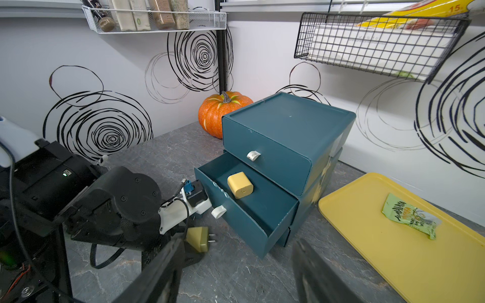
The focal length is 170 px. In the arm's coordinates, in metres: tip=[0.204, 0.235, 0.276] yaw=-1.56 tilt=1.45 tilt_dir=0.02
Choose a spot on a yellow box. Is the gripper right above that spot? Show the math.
Yellow box: at (240, 184)
Spot straight below the gripper: below the picture
Offset right in the picture ~ -0.004 m
Offset up in the picture ~ 0.195 m
Picture right, in the arm's axes = (cos(yaw), sin(yaw)) = (cos(-1.56), sin(-1.56)) = (0.011, -1.000)
Picture up, in the arm's axes = (-sin(yaw), cos(yaw)) = (1.000, 0.011)
Move = offset right * picture right + offset up * picture up = -0.004 * (0.011, -1.000) + 0.195 * (1.000, 0.011) = (0.195, 0.006) m
New position = tip + move = (0.204, 0.235) + (0.195, 0.006) = (0.399, 0.241) m
Length of the move = sqrt(0.195**2 + 0.006**2) = 0.195 m
Lined up (within 0.02 m)? 0.195 >= 0.02, so no
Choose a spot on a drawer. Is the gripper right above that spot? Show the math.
Drawer: at (295, 129)
Spot straight below the gripper: below the picture
Offset right in the picture ~ 0.096 m
Offset up in the picture ~ 0.216 m
Picture right, in the arm's axes = (cos(yaw), sin(yaw)) = (cos(-1.56), sin(-1.56)) = (0.011, -1.000)
Picture up, in the arm's axes = (-sin(yaw), cos(yaw)) = (1.000, 0.011)
Move = offset right * picture right + offset up * picture up = 0.096 * (0.011, -1.000) + 0.216 * (1.000, 0.011) = (0.217, -0.094) m
New position = tip + move = (0.204, 0.235) + (0.217, -0.094) = (0.421, 0.141) m
Length of the move = sqrt(0.217**2 + (-0.094)**2) = 0.236 m
Lined up (within 0.02 m)? 0.236 >= 0.02, so no
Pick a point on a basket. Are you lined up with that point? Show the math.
Basket: at (396, 46)
Spot straight below the gripper: below the picture
Offset right in the picture ~ 0.279 m
Offset up in the picture ~ 0.297 m
Picture right, in the arm's axes = (cos(yaw), sin(yaw)) = (cos(-1.56), sin(-1.56)) = (0.011, -1.000)
Picture up, in the arm's axes = (-sin(yaw), cos(yaw)) = (1.000, 0.011)
Move = offset right * picture right + offset up * picture up = 0.279 * (0.011, -1.000) + 0.297 * (1.000, 0.011) = (0.300, -0.276) m
New position = tip + move = (0.204, 0.235) + (0.300, -0.276) = (0.504, -0.041) m
Length of the move = sqrt(0.300**2 + (-0.276)**2) = 0.408 m
Lined up (within 0.02 m)? 0.408 >= 0.02, so no
